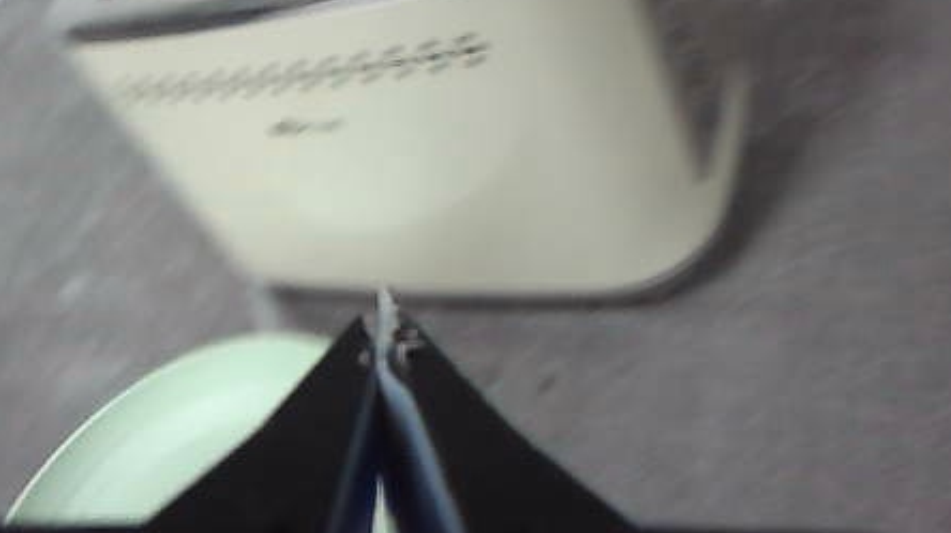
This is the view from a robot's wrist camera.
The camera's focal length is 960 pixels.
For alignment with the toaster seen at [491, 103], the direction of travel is right.
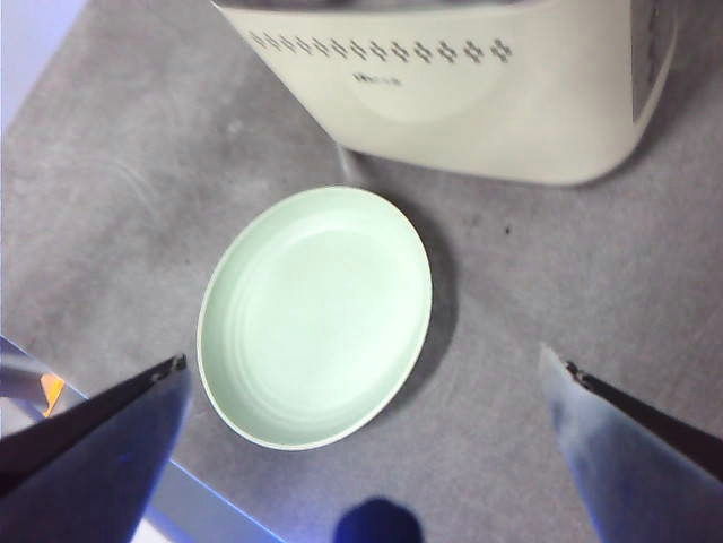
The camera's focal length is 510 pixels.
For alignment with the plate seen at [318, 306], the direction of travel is left.
